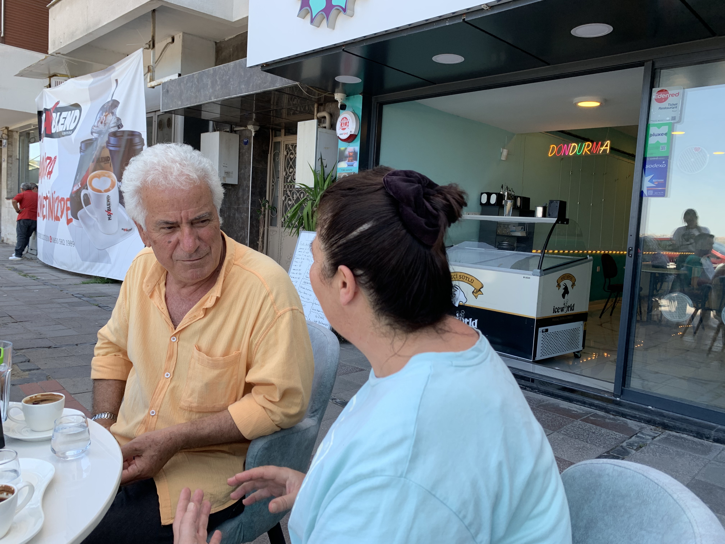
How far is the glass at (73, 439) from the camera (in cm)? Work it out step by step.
Opposite edges: (71, 414), (71, 458)
True size ≈ 8.3 cm
Apparent size = 458 - 414 = 44 px
Focal length ≈ 540 px
Distance from the camera = focal length × true size / apparent size = 540 × 8.3 / 44 = 101.9 cm
